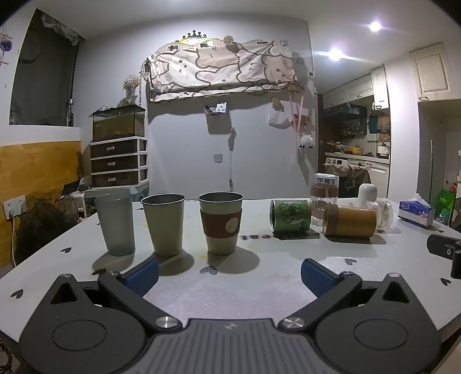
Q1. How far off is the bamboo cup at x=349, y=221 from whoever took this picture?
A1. 16.2 inches

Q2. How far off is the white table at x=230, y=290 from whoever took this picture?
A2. 11.2 inches

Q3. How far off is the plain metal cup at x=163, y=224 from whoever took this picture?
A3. 14.1 inches

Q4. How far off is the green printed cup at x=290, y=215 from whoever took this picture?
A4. 17.6 inches

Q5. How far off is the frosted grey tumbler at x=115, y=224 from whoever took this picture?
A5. 14.0 inches

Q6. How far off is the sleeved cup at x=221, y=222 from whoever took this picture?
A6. 14.2 inches

